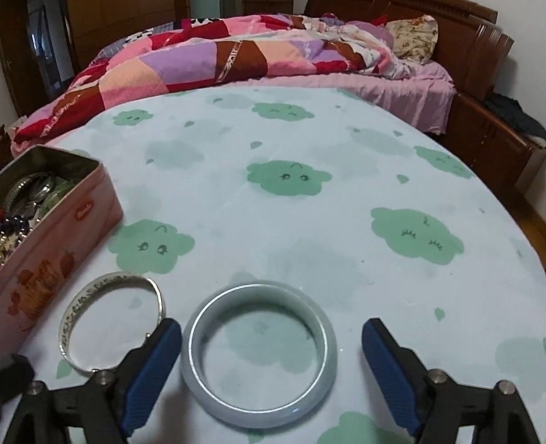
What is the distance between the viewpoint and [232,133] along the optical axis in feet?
0.854

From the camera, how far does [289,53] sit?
0.895 meters

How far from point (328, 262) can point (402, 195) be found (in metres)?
0.093

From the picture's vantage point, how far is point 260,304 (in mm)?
138

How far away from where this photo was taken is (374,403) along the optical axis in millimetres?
98

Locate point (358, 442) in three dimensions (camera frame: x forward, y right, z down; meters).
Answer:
(0.085, 0.039, 0.096)

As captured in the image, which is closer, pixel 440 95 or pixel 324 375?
pixel 324 375

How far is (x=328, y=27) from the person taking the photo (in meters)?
1.254

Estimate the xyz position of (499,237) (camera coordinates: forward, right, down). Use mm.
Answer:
(163, 186, 6)

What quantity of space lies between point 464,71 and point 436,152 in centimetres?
144.9

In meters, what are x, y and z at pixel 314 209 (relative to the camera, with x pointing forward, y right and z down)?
(0.186, 0.029, -0.009)

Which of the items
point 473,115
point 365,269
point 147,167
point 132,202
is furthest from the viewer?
point 473,115

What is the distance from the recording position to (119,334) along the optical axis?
122 millimetres

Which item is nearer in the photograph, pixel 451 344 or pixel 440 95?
pixel 451 344

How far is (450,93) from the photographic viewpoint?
1.091 meters

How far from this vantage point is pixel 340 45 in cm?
101.7

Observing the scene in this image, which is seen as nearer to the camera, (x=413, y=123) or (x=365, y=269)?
(x=365, y=269)

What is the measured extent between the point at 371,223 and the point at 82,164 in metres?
0.224

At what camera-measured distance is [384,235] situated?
0.170 meters

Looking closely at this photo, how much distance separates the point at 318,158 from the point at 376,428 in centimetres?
20.2

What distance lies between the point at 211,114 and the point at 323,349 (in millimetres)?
275

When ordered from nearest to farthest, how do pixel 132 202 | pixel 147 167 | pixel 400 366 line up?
pixel 400 366, pixel 132 202, pixel 147 167

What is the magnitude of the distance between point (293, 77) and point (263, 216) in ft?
2.886
